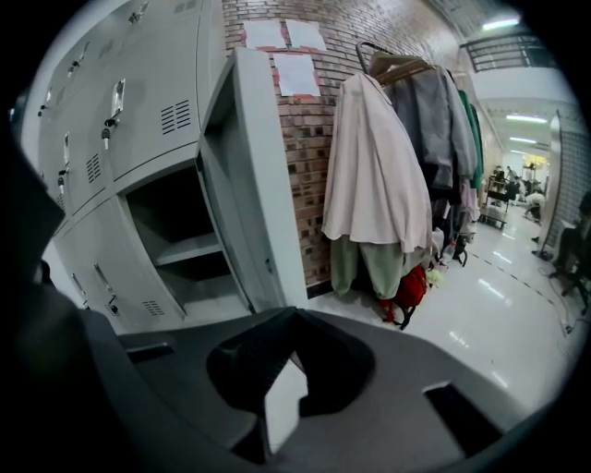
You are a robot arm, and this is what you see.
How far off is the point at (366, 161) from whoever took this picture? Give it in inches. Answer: 16.3 inches.
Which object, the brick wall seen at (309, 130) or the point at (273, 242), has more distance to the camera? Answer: The brick wall seen at (309, 130).
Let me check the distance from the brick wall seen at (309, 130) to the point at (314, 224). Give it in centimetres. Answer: 50.6 centimetres.
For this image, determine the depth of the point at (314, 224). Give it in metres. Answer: 0.793 metres.
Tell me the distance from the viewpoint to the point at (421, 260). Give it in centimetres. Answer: 46.4 centimetres.
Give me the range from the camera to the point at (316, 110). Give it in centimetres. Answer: 57.0 centimetres.
